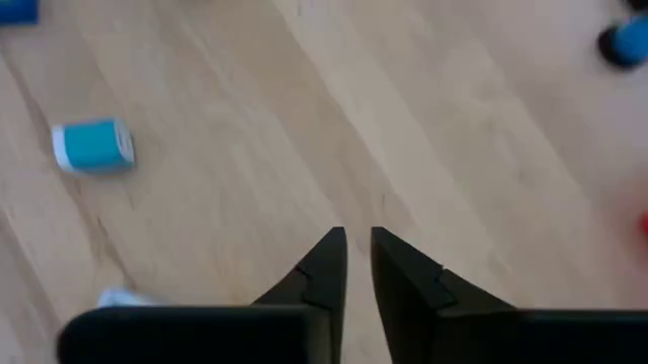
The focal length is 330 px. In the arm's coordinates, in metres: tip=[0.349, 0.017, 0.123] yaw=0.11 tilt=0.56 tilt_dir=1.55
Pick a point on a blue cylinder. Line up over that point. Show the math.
Blue cylinder: at (92, 144)
Where the gripper would land: (326, 244)
Gap right in the image ≈ -0.146 m
Gap up in the image ≈ 0.059 m
Image right, in the arm's axes = (cos(yaw), sin(yaw)) = (cos(0.11), sin(0.11)) = (0.994, 0.110)
Image up, in the arm's axes = (-sin(yaw), cos(yaw)) = (-0.110, 0.994)
Move = gap right × image right + gap up × image up = -0.146 × (0.994, 0.110) + 0.059 × (-0.110, 0.994) = (-0.152, 0.043) m
Target = tip + move = (0.349, 0.017) + (-0.152, 0.043) = (0.197, 0.060) m
Length of the move = √((-0.152)² + 0.043²) = 0.158 m
Lined up already (within 0.02 m)? 0.158 ≥ 0.02, so no
